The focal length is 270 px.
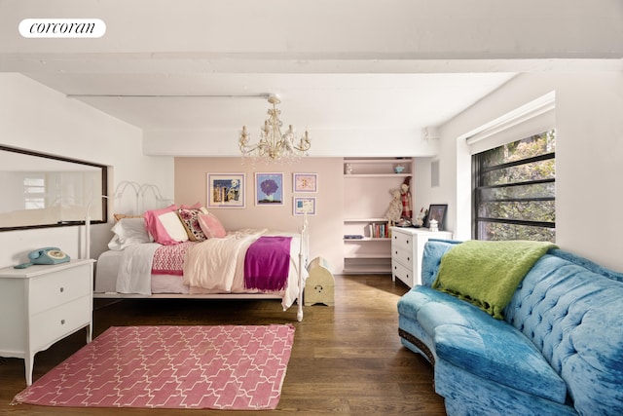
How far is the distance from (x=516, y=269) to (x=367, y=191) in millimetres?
3289

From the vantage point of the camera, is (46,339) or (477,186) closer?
(46,339)

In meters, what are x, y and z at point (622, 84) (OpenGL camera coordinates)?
(1.80, 0.72, -1.56)

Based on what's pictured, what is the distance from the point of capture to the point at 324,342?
2.41 m

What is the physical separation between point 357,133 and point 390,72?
2.68 metres

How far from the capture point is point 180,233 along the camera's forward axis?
3.37 meters

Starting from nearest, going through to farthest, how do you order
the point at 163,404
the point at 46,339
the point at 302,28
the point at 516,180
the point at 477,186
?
the point at 302,28
the point at 163,404
the point at 46,339
the point at 516,180
the point at 477,186

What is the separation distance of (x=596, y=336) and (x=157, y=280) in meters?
3.35

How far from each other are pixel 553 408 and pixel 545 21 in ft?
6.05

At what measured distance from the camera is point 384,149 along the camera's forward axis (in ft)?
13.6

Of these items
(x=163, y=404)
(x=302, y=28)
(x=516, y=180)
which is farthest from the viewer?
(x=516, y=180)

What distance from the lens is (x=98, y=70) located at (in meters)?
1.53

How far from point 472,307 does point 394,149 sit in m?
2.72

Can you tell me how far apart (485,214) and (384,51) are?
280 cm

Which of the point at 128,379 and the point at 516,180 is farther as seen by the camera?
the point at 516,180

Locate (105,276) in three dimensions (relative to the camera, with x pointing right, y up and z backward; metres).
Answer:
(-2.23, -0.74, -2.92)

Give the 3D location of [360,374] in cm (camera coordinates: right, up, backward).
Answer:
(36, -121, -196)

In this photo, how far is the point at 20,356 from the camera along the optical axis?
1.89 meters

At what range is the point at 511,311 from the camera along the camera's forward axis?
70.6 inches

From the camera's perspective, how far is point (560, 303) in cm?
147

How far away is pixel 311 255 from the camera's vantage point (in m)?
4.78

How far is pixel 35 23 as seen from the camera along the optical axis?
1370 mm
